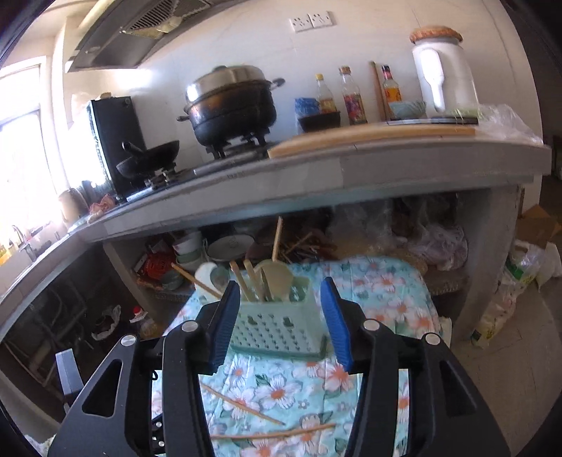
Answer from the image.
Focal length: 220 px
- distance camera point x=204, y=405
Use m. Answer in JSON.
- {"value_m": 0.263}
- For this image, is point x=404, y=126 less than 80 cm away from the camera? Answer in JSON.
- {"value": true}
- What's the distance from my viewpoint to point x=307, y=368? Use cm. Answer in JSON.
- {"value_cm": 29.3}
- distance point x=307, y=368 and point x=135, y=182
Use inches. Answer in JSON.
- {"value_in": 32.6}
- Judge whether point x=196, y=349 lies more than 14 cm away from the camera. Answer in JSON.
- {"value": false}
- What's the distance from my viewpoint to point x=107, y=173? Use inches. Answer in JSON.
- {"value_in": 32.1}
